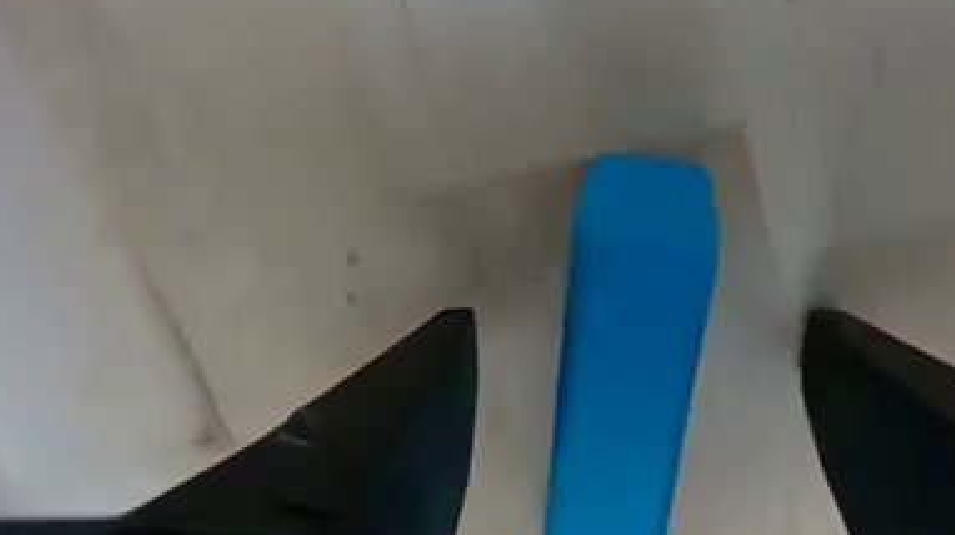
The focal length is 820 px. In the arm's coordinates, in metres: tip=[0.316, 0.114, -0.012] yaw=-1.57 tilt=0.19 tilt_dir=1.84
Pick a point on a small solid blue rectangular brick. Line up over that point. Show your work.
Small solid blue rectangular brick: at (626, 381)
Going straight down, the gripper lands at: (664, 350)
Gap right in the image ≈ -0.003 m
Gap up in the image ≈ 0.007 m, ignoring height (the point only appears below the landing spot because of the viewpoint)
Image right, in the arm's axes = (cos(yaw), sin(yaw)) = (cos(-1.57), sin(-1.57)) = (0.001, -1.000)
Image up, in the arm's axes = (-sin(yaw), cos(yaw)) = (1.000, 0.001)
Move = gap right * image right + gap up * image up = -0.003 * (0.001, -1.000) + 0.007 * (1.000, 0.001) = (0.007, 0.003) m
Goal = tip + move = (0.316, 0.114) + (0.007, 0.003) = (0.323, 0.117) m
Length of the move = sqrt(0.007^2 + 0.003^2) = 0.008 m
Lined up before the move (within 0.02 m)? 0.008 < 0.02, so yes
